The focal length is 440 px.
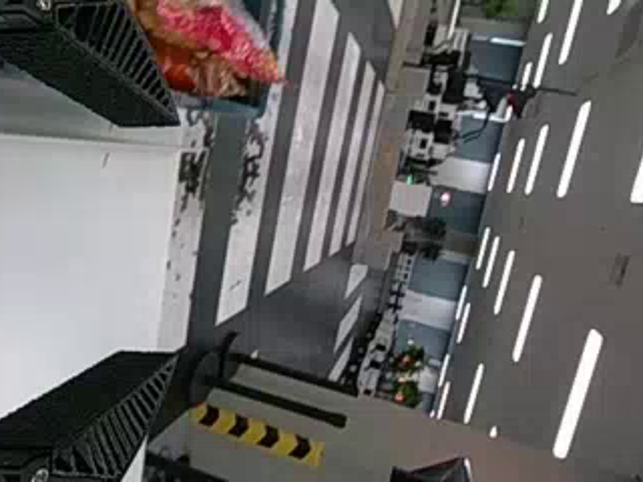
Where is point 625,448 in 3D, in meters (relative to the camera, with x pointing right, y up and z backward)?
(2.060, -1.411, -2.870)

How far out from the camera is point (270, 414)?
8.641 feet

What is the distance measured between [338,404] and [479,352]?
6882 mm

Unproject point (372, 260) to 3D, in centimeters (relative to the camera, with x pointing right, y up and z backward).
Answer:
(80.5, -29.9, -682.7)

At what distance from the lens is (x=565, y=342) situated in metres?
4.406

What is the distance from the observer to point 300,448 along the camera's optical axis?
7.903 ft

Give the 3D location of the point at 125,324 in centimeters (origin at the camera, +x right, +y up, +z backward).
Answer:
(-26.2, -11.2, -58.9)

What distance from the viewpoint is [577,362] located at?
3989 mm

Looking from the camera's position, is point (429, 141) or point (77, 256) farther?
point (429, 141)

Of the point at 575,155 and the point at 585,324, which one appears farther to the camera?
the point at 575,155

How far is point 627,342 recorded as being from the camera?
10.406ft

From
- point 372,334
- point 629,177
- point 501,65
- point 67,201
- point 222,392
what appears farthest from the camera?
point 501,65

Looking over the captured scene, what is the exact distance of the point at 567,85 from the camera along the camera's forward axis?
22.751 ft

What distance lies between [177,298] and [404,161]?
832.8 centimetres

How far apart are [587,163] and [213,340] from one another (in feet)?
15.535

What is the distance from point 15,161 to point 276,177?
104.17 inches

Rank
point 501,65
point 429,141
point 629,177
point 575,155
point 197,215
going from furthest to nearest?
point 501,65
point 429,141
point 575,155
point 629,177
point 197,215

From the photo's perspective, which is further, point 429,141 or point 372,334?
point 372,334

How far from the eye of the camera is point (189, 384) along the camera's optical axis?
2466 mm

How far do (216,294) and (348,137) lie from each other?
2739 mm

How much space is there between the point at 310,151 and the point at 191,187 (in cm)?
168.2

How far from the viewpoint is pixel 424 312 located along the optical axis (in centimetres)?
1537.4

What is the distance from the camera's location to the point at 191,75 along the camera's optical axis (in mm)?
366
